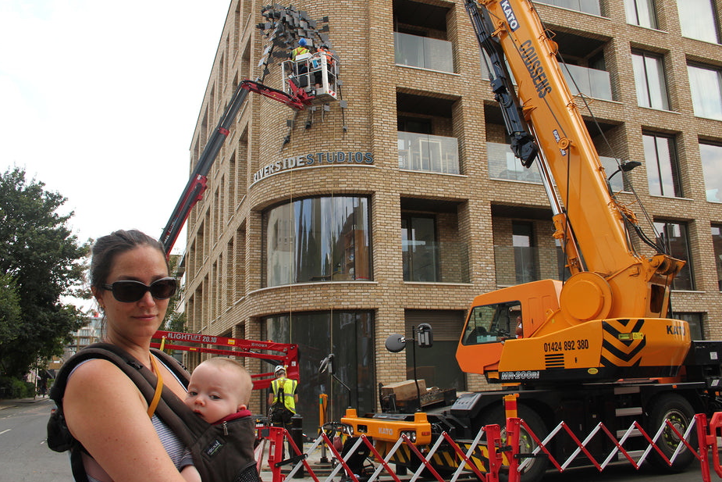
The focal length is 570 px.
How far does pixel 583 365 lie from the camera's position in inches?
328

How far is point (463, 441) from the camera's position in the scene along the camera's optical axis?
322 inches

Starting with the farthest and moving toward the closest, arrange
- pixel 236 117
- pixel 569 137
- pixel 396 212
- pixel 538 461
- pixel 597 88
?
pixel 236 117 > pixel 597 88 > pixel 396 212 > pixel 569 137 > pixel 538 461

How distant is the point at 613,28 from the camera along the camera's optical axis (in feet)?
70.3

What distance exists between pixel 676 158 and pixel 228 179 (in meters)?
18.8

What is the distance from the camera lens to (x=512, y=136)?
10920 millimetres

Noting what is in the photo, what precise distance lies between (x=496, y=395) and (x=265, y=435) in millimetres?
4846

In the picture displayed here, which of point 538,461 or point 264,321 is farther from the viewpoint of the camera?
point 264,321

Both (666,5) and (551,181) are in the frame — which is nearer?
(551,181)

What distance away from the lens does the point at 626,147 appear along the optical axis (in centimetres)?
2063

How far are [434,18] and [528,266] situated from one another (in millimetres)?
9616

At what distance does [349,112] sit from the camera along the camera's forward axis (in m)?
18.1

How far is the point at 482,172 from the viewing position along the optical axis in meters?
18.6

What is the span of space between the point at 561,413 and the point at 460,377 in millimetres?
8336

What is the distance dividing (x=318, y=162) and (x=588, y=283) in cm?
1040

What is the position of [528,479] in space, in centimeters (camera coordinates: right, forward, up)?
(241, 819, -344)

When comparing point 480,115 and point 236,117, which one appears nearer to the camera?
point 480,115

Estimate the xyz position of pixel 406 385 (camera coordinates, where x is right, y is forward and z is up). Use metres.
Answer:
(0.79, 9.89, -2.51)

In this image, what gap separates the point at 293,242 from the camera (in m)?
17.9

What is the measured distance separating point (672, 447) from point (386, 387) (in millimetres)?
4968

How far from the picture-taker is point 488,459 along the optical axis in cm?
756

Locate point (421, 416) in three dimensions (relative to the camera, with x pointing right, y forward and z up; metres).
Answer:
(0.91, 8.62, -2.66)

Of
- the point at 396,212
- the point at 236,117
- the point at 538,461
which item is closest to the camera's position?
the point at 538,461
